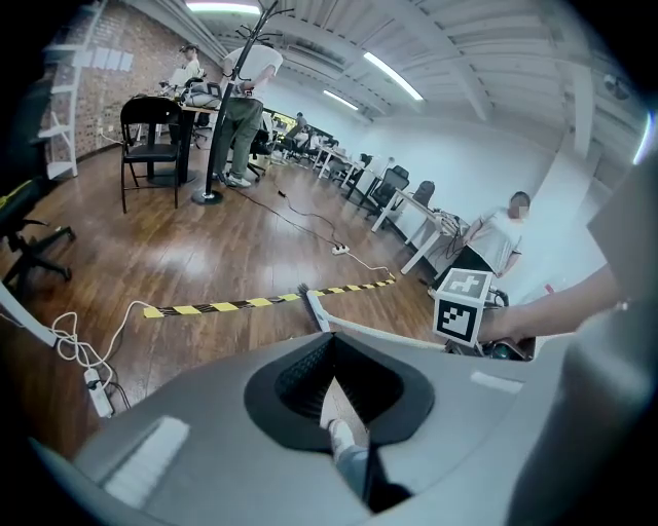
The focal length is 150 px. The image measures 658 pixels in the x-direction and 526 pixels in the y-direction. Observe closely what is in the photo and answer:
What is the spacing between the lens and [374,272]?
1.499 m

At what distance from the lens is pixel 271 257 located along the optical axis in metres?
1.034

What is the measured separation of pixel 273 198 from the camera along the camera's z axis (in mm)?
1704

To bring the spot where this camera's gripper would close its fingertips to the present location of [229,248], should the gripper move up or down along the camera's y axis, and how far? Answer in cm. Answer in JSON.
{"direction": "up", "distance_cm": 12.4}

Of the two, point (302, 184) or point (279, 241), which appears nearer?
point (279, 241)

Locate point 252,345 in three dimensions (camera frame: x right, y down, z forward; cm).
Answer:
(-34.0, 38.2, 58.8)

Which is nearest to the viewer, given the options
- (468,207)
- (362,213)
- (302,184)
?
(468,207)

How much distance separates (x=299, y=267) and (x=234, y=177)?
56.11 inches

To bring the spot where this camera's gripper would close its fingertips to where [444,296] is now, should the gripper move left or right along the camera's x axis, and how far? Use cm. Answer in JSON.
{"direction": "right", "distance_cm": 14.2}

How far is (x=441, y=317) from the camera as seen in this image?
0.178 meters

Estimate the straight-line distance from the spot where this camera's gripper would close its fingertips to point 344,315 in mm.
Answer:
899

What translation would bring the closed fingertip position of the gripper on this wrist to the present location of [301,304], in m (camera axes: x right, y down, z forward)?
(-0.171, 0.213, 0.762)

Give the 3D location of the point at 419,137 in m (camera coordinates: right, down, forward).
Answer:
(2.043, -2.770, 2.688)

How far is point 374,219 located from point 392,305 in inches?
85.28

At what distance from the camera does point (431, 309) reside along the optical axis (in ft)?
4.865

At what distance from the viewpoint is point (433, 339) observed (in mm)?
1132

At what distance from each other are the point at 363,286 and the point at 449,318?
110.4 cm

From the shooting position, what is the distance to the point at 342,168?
154.70 inches

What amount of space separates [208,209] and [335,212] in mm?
1659

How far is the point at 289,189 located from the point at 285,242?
132.2cm

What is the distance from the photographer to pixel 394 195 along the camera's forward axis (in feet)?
6.834

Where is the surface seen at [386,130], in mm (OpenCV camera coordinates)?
(1683, -3844, 3725)

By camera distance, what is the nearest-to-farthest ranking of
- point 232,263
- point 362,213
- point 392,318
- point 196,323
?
point 196,323
point 232,263
point 392,318
point 362,213

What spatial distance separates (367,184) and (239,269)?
13.528 feet

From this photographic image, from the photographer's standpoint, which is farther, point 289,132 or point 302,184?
point 289,132

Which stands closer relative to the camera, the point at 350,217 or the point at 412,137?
the point at 350,217

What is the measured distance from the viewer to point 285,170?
2929 millimetres
